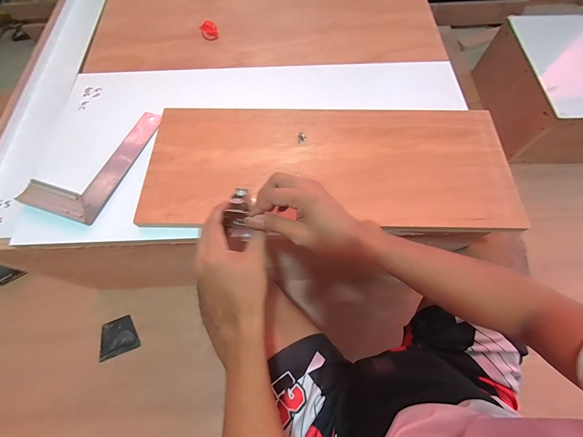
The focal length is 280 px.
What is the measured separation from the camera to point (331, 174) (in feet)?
1.560

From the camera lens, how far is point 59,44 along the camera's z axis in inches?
25.14

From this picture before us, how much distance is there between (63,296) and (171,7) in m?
0.825

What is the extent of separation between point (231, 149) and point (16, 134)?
1.384 ft

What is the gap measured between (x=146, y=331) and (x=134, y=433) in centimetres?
23.8

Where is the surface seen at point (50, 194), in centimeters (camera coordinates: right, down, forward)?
(-40.4, -4.0, 46.3)

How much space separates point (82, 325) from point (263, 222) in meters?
0.732

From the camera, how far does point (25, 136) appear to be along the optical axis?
528 mm

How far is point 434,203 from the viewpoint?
0.452 meters

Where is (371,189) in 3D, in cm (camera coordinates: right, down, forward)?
(13.5, -4.9, 46.7)

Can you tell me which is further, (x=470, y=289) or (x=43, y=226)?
(x=43, y=226)

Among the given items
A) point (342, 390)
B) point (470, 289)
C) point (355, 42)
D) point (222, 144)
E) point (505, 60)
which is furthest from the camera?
point (505, 60)

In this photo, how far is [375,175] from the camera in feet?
1.567

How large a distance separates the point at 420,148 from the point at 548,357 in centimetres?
33.5

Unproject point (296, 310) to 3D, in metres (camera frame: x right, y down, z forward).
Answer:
(0.010, 0.176, 0.527)

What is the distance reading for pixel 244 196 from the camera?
35.5 centimetres

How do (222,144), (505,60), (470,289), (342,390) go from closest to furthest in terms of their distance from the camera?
(470,289)
(342,390)
(222,144)
(505,60)

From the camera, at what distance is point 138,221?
43.6cm

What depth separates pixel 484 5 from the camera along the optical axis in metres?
1.322

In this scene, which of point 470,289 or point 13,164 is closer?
point 470,289

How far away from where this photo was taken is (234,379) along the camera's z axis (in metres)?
0.314

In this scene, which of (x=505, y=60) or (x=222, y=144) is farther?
(x=505, y=60)

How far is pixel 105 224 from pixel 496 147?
2.248 ft
